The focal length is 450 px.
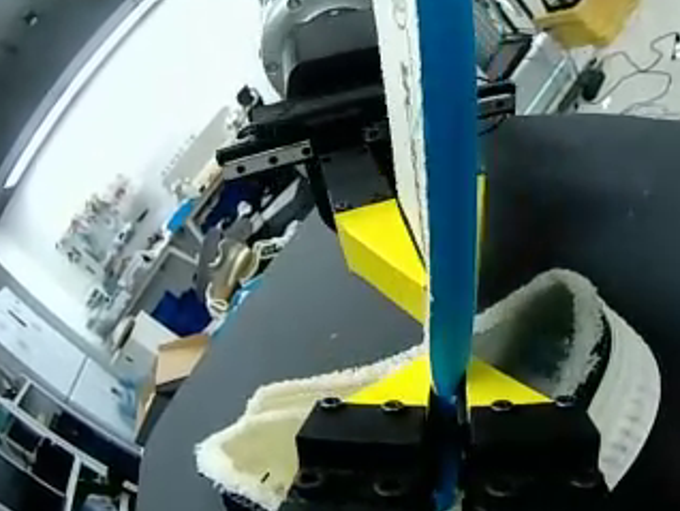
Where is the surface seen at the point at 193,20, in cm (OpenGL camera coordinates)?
(-163.8, 229.8, -405.2)

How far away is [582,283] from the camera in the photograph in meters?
0.144

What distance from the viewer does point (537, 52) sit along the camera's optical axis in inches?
60.05

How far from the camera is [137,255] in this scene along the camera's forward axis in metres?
4.445

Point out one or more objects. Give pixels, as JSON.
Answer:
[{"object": "insole", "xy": [422, 103]}]

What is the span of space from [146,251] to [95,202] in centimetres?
80.4

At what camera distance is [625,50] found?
153.3 cm

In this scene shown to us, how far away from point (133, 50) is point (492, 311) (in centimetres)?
488.6

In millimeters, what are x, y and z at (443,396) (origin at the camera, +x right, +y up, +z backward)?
(21, -31, -95)

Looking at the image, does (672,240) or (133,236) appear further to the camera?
(133,236)

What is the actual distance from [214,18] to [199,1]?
0.263 meters

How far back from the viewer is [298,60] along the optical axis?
18.4 centimetres

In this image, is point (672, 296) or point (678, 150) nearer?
point (672, 296)

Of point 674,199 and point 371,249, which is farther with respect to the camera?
point 674,199

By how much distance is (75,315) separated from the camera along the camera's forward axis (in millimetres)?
4170

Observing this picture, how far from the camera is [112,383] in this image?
3.843 meters

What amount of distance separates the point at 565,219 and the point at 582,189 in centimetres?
2.3

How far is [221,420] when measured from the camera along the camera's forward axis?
0.464 m
